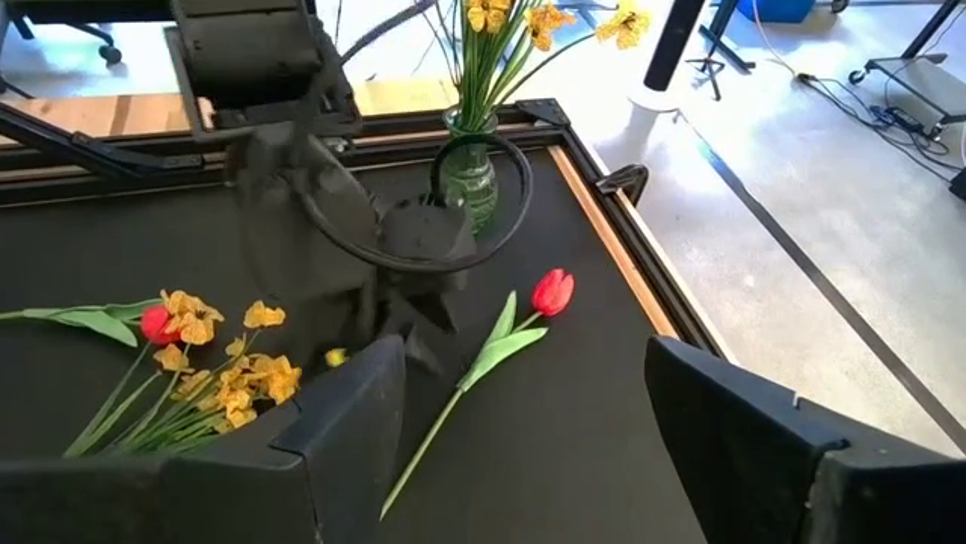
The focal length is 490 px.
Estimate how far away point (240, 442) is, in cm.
6.1
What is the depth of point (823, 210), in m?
2.07
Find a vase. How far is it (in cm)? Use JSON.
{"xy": [468, 174], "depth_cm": 47.8}
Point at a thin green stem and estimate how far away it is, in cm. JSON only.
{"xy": [458, 393], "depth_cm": 41.3}
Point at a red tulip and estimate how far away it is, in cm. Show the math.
Location: (156, 316)
Endpoints: (148, 307), (165, 344)
Span in the image = sqrt((165 - 148)^2 + (344 - 307)^2) = 41 px
Actual span ≈ 3.3 cm
Distance = focal length * actual span / span in the image = 490 * 3.3 / 41 = 39.4 cm
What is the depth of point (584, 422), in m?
0.42
